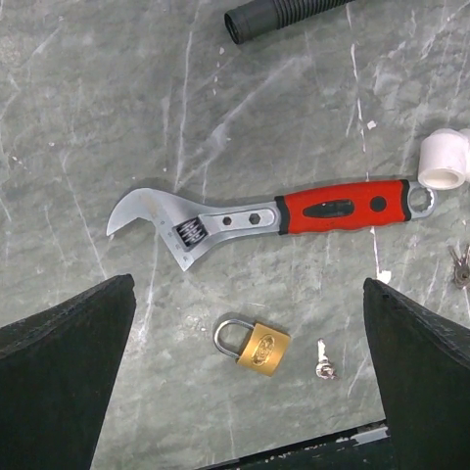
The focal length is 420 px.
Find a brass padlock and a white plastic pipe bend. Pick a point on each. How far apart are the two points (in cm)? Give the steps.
Brass padlock: at (265, 347), depth ≈ 33.1 cm
White plastic pipe bend: at (461, 156), depth ≈ 31.1 cm
Gap in the image plane ≈ 20.6 cm
Depth gap = 33.1 - 31.1 = 2.0 cm
Straight-line distance = sqrt(gap in the image plane^2 + depth gap^2) = sqrt(20.6^2 + 2.0^2) = 20.7 cm
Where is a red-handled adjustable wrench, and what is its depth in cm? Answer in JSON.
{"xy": [352, 206], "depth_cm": 32.4}
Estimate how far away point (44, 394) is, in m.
0.091
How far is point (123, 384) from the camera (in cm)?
32.5
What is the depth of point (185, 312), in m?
0.327
